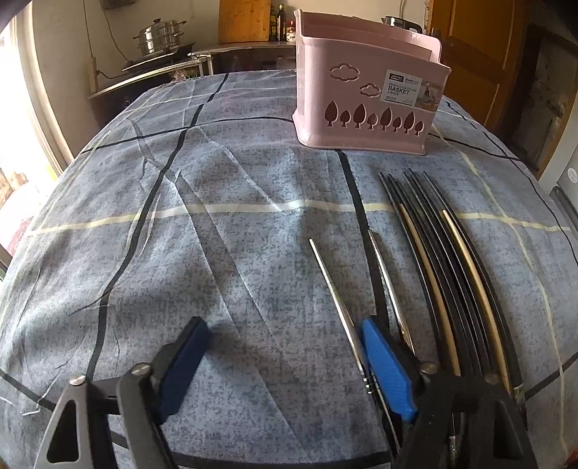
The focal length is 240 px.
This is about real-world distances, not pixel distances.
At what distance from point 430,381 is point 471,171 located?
10.27 inches

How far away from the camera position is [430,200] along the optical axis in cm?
17.8

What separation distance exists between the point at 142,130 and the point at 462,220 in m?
0.388

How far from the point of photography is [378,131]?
0.219m

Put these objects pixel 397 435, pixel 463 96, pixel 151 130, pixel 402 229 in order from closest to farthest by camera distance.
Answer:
pixel 397 435
pixel 402 229
pixel 151 130
pixel 463 96

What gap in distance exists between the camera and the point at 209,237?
5.88 inches

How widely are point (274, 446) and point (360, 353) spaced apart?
0.062m

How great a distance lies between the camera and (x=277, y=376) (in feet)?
0.322

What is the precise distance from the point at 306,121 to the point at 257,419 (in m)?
0.238

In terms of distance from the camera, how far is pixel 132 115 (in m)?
0.327

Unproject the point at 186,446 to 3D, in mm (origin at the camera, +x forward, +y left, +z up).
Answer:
(71, 47, -96)

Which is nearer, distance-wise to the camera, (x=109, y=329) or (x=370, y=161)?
(x=109, y=329)

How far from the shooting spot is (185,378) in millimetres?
74

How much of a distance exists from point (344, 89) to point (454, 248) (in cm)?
16.0

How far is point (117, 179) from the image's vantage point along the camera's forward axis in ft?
0.651

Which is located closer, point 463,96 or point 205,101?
point 205,101

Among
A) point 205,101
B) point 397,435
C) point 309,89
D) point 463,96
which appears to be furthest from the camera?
point 463,96

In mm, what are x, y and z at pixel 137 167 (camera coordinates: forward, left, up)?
(209, 156, 73)

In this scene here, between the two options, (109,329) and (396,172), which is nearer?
(109,329)

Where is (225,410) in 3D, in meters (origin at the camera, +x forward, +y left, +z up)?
(0.086, 0.029, -0.079)

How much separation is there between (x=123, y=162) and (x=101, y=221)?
0.094 metres

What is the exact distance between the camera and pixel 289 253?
142mm

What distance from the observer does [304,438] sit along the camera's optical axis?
0.079 metres
